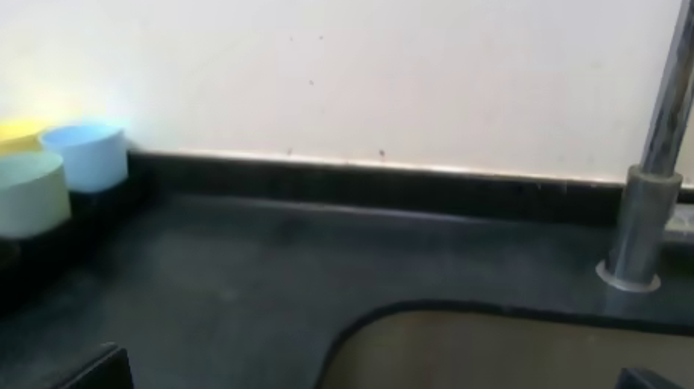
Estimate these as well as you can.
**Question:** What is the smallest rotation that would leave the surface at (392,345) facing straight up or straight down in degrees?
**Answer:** ~83 degrees

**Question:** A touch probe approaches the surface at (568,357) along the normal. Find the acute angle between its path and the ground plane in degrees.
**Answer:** ~5 degrees

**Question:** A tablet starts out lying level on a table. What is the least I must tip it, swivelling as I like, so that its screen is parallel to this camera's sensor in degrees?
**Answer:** ~64 degrees

